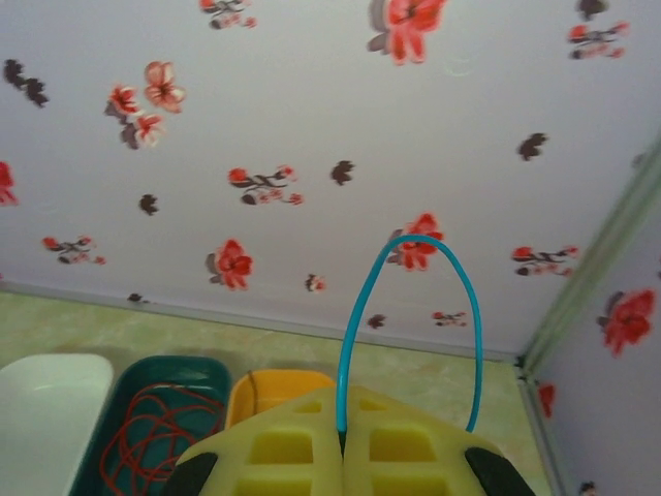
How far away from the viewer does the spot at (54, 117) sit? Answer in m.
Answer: Approximately 0.595 metres.
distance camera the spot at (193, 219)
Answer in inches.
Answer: Approximately 26.9 inches.
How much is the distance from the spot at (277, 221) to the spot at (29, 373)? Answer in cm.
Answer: About 43.9 centimetres.
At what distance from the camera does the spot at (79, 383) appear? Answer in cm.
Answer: Estimated at 62.6 centimetres.
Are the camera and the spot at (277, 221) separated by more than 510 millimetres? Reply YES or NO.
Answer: YES
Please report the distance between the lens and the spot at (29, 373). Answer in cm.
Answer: Roughly 60.0 centimetres from the viewpoint.
